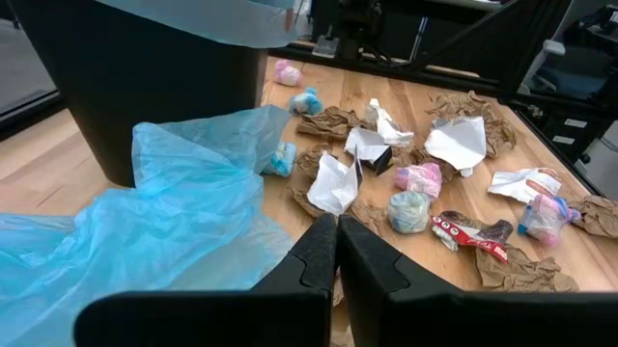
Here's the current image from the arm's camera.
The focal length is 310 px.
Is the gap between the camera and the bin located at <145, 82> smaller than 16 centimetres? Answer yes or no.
No

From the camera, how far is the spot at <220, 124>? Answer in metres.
0.253 metres

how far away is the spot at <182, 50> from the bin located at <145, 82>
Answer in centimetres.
4.0 centimetres

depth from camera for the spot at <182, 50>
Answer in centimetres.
21.4 centimetres

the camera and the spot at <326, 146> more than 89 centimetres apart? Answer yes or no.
No

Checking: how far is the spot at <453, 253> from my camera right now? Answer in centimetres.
30.3 centimetres

